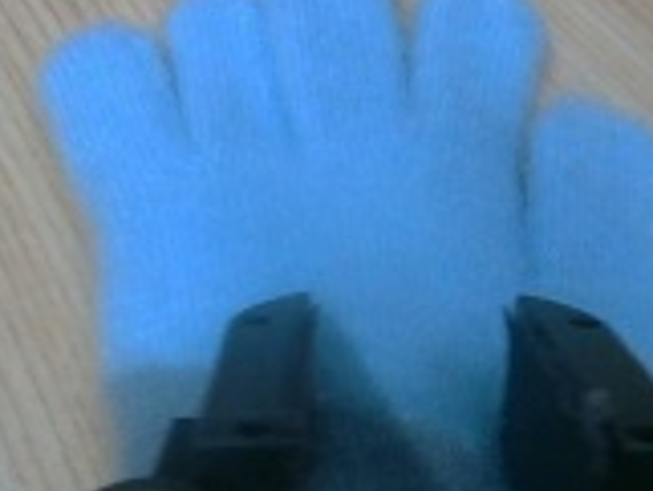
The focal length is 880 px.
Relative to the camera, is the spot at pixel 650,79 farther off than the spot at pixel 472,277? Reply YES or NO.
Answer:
YES.
